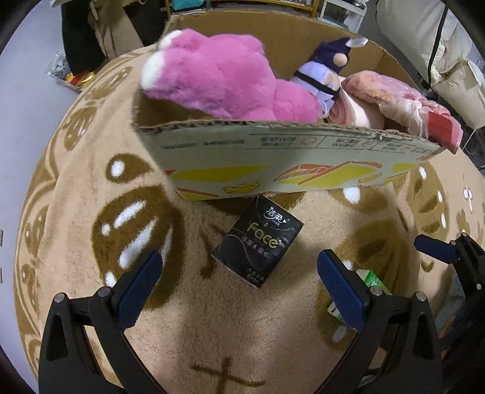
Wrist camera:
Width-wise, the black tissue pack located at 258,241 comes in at 4.6 centimeters.
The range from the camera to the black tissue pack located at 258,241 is 14.2 centimeters.
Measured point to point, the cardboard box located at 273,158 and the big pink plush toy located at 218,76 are 5.0 centimeters apart.
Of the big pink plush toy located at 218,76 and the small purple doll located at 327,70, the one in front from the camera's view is the big pink plush toy.
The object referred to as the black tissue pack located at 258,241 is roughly 6.5 centimeters long.
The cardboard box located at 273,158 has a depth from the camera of 9.6 centimeters.
